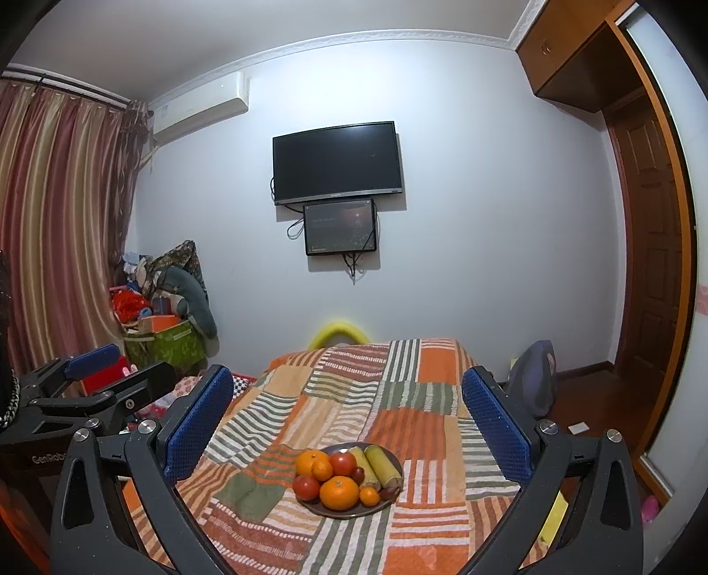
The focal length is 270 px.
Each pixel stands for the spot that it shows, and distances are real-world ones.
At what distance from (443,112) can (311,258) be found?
1217mm

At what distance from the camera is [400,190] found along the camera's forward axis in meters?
1.38

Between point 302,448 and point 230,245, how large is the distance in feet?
4.76

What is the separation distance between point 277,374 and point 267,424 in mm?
204

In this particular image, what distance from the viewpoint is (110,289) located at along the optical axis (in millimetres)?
1403

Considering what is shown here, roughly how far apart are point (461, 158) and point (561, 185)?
0.73m

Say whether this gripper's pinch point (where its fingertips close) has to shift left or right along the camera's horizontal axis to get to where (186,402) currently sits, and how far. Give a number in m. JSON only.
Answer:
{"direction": "left", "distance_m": 0.063}

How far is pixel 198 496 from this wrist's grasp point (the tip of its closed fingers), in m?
0.45

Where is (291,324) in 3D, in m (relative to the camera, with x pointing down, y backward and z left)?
(0.193, -1.664, 0.336)

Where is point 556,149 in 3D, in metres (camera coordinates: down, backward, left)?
(-0.951, -1.206, -1.391)

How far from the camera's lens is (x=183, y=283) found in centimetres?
155.9

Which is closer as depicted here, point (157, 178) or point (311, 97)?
point (311, 97)

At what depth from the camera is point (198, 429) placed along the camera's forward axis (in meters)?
0.08

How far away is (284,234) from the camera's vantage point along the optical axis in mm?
1579

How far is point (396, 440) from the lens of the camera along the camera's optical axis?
1.686 feet

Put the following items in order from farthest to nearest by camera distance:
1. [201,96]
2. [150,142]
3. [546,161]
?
[150,142], [201,96], [546,161]

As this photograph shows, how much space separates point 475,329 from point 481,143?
112.1cm

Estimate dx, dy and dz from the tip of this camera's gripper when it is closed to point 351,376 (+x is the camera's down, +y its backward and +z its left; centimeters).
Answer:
(20.4, -64.0, -1.4)

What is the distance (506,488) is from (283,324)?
4.965ft

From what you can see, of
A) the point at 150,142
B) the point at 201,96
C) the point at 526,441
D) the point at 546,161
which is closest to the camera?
the point at 526,441

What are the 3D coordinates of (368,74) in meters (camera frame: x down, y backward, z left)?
(-1.396, -1.322, -0.143)

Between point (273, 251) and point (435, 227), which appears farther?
point (273, 251)

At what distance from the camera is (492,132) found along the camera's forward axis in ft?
4.19

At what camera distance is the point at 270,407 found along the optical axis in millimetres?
658

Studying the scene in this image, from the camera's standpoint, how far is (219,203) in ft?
5.27

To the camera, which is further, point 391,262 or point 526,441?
point 391,262

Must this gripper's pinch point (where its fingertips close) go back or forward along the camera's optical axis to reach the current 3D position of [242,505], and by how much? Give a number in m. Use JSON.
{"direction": "forward", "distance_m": 0.204}
